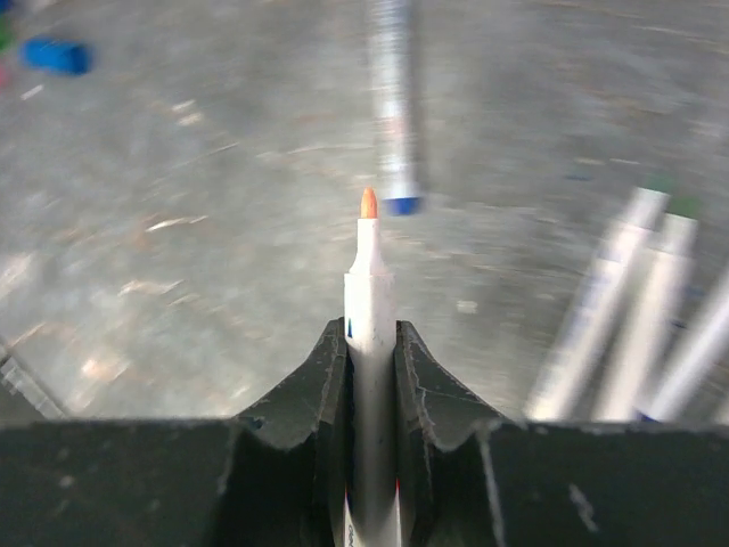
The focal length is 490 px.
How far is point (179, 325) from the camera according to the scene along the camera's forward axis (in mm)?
271

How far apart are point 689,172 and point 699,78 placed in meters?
0.032

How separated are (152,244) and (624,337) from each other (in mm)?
234

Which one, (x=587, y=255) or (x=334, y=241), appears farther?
(x=334, y=241)

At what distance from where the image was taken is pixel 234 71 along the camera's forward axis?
233 mm

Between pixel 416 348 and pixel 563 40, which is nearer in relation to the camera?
pixel 416 348

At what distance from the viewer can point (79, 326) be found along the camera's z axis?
0.986ft

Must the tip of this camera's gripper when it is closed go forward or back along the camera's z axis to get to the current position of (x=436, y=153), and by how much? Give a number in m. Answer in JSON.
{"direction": "forward", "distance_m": 0.055}

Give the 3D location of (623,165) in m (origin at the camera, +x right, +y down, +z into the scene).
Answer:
(0.096, -0.040, 0.179)

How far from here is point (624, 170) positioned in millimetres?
179

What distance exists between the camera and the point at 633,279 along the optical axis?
0.180 meters

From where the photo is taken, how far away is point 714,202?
17.0 centimetres

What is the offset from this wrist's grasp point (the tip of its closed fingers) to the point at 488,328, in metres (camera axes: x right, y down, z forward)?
(0.050, 0.006, 0.059)

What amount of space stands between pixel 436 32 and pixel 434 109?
3.0 centimetres

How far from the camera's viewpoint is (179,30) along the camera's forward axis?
0.241m

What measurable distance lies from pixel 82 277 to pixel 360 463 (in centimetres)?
24.6

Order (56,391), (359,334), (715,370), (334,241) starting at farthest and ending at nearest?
(56,391) > (334,241) > (715,370) > (359,334)

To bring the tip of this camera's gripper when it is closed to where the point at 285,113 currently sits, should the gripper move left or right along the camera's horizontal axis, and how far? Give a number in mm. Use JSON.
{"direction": "left", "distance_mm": 39}

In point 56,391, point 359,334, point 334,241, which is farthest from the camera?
point 56,391

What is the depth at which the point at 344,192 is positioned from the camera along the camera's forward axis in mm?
222

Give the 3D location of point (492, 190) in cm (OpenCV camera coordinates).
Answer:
(5.2, -3.3, 19.8)

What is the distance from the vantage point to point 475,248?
20.5cm

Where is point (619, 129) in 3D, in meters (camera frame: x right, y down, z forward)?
(0.094, -0.053, 0.178)

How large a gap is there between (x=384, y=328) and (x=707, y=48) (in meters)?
0.152

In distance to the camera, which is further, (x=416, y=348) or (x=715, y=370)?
(x=715, y=370)

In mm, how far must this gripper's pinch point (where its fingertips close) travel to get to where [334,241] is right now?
87

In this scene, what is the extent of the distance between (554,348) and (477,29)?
13.1cm
